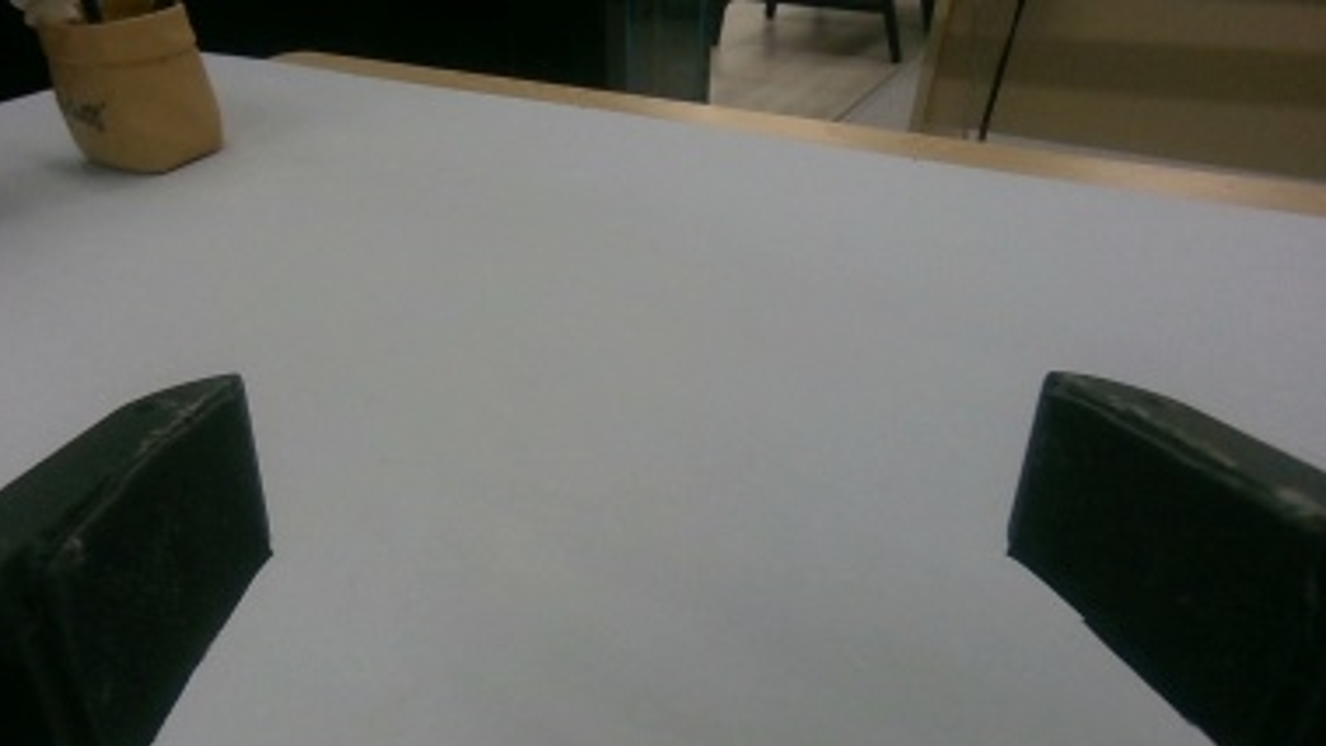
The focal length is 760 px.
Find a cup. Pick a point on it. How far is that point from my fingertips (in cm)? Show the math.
Where the fingertips would meet: at (643, 464), depth ≈ 11.2 cm
Cup: at (134, 96), depth ≈ 39.6 cm
Ahead = object depth - fingertip depth = 39.6 - 11.2 = 28.4 cm
Right of the fingertips ≈ -24.4 cm
Down from the fingertips ≈ -17.6 cm
Straight-line distance = √(ahead² + right² + down²) = √(28.4² + (-24.4)² + (-17.6)²) = 41.4 cm
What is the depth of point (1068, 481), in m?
0.077
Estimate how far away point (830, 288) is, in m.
0.290
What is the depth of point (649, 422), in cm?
23.4
